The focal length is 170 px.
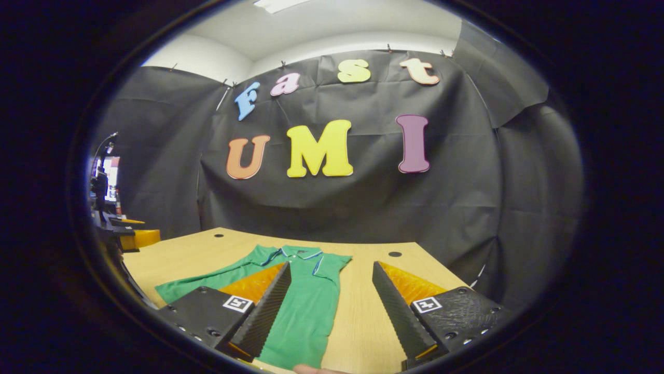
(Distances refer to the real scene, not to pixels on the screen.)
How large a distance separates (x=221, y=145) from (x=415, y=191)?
1.234 metres

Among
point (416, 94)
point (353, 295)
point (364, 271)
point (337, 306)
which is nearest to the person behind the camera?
point (337, 306)

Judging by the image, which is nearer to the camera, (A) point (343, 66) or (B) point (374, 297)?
(B) point (374, 297)

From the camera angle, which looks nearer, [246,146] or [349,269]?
[349,269]

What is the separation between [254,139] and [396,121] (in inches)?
32.43

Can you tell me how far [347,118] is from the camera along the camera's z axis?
761 millimetres

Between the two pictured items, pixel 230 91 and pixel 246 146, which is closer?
pixel 246 146

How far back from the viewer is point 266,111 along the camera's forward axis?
2.950 feet

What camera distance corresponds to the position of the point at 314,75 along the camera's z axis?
812mm

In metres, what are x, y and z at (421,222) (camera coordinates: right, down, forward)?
(0.410, 0.163, 0.687)

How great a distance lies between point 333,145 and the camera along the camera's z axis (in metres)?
0.777

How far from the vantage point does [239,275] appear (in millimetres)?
392

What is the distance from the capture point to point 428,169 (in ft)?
2.161

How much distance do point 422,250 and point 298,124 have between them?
0.931 metres

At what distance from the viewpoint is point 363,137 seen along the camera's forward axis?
73.7 centimetres

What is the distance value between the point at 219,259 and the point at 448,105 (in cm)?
131.2

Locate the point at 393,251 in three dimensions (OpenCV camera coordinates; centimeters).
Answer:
(24.7, 27.8, 60.8)

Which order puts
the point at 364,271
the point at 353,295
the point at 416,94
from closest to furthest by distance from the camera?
the point at 353,295
the point at 364,271
the point at 416,94

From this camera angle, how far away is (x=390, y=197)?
727 mm

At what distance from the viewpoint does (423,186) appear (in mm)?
675

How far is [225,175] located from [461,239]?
136.9 cm

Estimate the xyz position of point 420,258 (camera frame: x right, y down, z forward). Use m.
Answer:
(0.327, 0.282, 0.513)

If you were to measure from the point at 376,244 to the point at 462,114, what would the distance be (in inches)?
34.88
